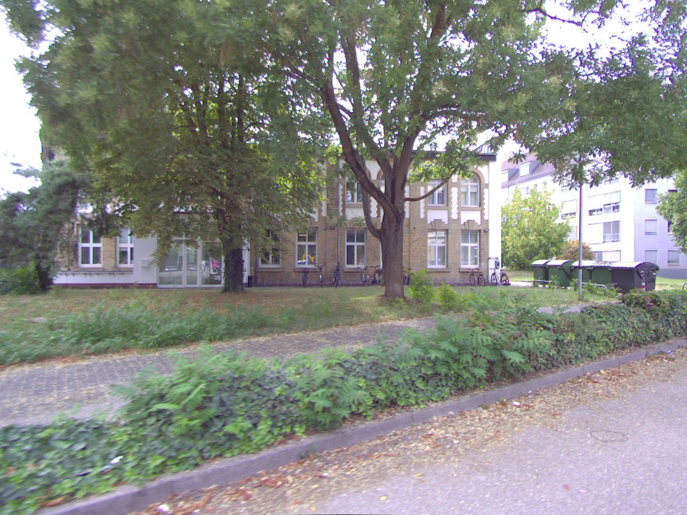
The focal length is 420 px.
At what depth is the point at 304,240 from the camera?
81.4 ft

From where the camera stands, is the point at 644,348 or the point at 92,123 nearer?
the point at 92,123

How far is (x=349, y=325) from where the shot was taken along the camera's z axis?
8.00 meters

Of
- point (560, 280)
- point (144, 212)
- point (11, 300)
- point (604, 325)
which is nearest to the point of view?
point (604, 325)

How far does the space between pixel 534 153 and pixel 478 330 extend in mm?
3284

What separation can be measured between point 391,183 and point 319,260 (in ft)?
43.2

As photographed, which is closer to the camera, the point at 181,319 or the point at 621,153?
the point at 621,153

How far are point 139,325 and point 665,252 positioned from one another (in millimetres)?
52723

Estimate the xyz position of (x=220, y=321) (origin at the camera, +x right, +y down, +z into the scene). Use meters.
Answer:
(-2.15, 1.07, 7.37)

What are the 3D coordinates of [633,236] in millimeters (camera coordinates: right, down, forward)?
(30133, -2137, 43716)

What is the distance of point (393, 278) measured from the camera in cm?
1214

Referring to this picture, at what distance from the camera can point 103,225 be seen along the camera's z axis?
1959cm

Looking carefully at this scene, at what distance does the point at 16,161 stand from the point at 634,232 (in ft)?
167

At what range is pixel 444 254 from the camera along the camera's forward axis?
25.9 metres

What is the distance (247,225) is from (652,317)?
9.18 metres

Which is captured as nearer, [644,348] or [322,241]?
[644,348]

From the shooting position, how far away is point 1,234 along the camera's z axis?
16079mm

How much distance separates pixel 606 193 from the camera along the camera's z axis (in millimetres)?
46401

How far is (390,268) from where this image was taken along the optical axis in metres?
12.1

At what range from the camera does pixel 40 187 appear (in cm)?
1550

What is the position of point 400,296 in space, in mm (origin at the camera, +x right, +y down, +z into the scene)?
(1592, 1033, 11700)

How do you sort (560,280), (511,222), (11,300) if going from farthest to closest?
(511,222) → (560,280) → (11,300)

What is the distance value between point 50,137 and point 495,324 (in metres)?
10.6
